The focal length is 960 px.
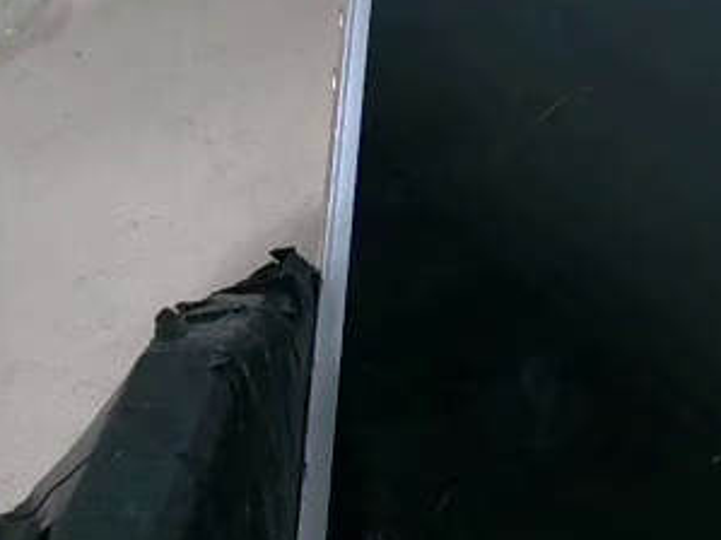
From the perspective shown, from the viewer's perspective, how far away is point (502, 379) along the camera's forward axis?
0.09m

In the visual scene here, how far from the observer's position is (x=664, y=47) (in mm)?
113

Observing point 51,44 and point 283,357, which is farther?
point 51,44

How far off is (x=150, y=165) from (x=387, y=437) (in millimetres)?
50

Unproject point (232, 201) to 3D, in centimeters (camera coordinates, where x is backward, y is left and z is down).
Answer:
(-11.7, 1.5, -0.8)

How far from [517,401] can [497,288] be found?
0.041 feet

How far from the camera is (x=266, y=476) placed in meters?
0.08

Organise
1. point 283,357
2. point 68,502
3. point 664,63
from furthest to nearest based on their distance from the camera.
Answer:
point 664,63 → point 283,357 → point 68,502

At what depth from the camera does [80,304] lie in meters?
0.11

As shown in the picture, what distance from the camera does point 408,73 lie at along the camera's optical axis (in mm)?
113

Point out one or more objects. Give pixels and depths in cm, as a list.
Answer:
- white smartphone (577, 312): 9.5 cm

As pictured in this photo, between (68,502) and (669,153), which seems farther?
(669,153)

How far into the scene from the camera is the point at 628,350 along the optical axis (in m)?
0.09

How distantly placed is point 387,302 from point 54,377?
3.8 centimetres

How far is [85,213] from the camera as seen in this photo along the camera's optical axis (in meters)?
0.12

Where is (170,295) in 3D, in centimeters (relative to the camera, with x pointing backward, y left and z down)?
(-11.2, 2.1, 0.3)

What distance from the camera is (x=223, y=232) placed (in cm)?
11.5

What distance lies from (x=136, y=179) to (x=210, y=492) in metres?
0.06
